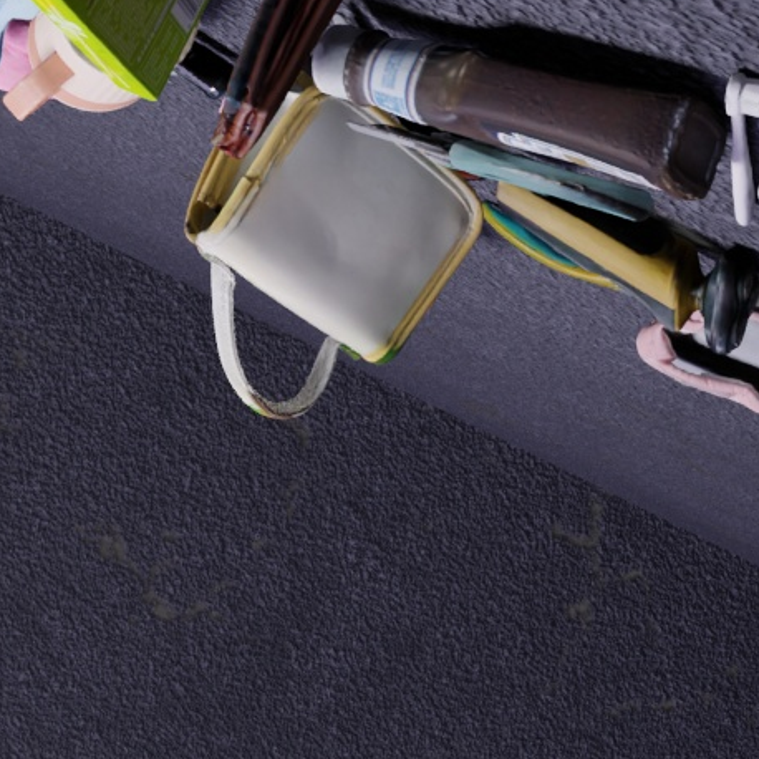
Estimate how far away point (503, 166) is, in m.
0.77
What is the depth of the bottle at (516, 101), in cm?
69.9
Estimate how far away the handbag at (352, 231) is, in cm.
86.8
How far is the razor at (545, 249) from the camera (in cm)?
101.6
